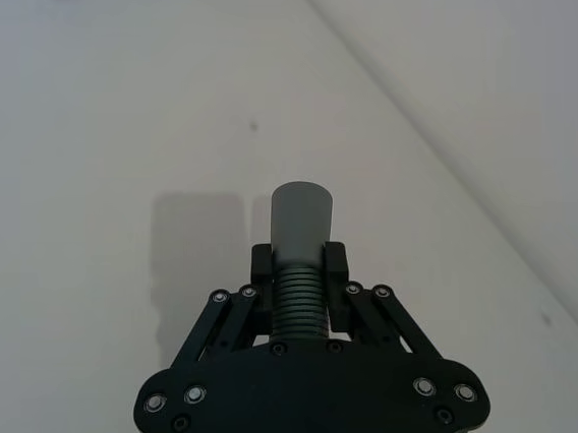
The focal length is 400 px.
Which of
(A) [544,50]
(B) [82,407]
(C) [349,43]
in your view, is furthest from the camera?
(C) [349,43]

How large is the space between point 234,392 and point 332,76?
30.9cm

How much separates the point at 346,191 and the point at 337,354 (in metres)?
0.198

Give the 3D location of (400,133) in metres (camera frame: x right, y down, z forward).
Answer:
(0.099, -0.074, 0.356)

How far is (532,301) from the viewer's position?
32.4 centimetres

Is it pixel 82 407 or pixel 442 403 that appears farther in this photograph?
pixel 82 407

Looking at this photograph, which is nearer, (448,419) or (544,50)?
(448,419)

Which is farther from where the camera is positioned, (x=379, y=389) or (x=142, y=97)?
(x=142, y=97)

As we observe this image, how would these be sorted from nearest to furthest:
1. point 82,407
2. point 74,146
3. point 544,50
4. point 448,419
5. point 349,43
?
point 448,419 → point 82,407 → point 74,146 → point 544,50 → point 349,43

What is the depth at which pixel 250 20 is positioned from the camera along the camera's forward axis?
0.347 metres

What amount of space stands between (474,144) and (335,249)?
265 millimetres

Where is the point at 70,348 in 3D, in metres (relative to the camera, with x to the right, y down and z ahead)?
(-0.102, 0.062, 0.186)

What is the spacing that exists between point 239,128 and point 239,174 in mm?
40

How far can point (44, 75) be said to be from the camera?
25.0 centimetres

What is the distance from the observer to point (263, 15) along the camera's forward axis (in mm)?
358

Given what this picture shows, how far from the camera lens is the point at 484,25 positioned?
0.327 m

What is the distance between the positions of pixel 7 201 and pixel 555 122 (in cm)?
38.4

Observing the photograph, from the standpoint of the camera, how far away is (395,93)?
0.384 m

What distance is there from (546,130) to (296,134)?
0.205 metres

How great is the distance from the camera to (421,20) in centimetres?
36.4

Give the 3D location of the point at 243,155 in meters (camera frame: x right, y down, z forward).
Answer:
(-0.032, -0.043, 0.280)

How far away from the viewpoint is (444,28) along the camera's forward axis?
1.157 feet

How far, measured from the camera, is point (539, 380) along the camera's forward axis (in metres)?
0.290
